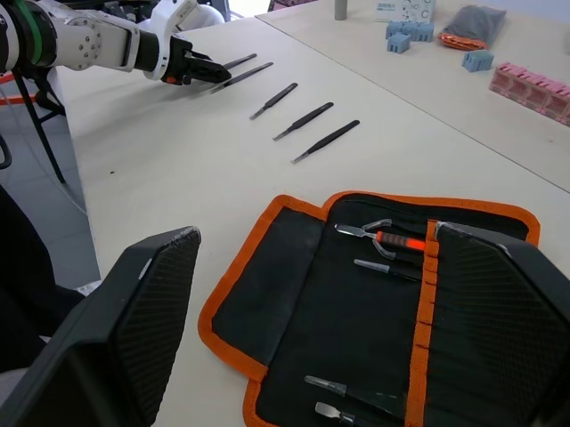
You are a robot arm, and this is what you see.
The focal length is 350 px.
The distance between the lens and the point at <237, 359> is 22 cm.
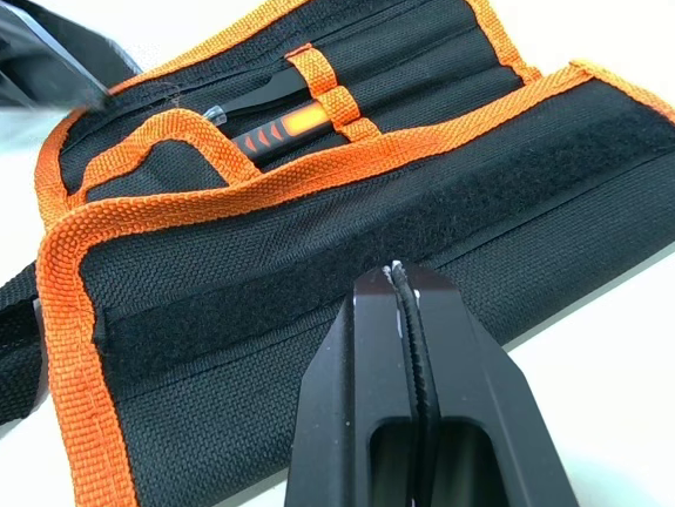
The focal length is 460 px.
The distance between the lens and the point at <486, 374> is 6 cm.
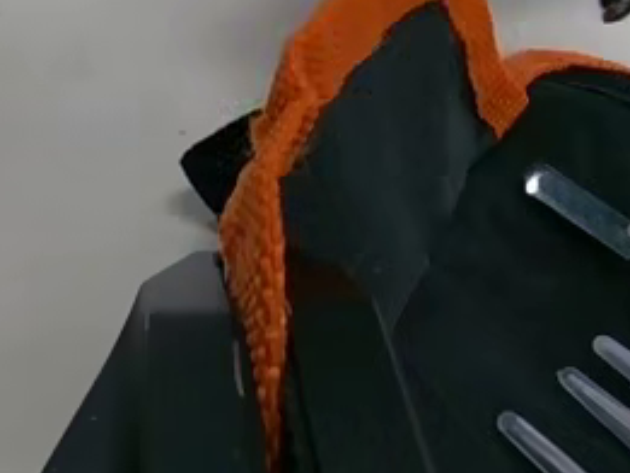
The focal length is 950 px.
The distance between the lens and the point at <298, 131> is 11 cm.
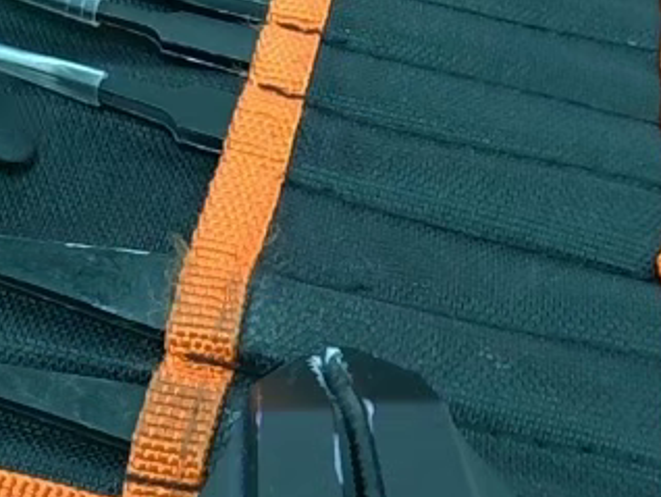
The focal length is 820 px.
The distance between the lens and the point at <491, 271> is 12 cm.
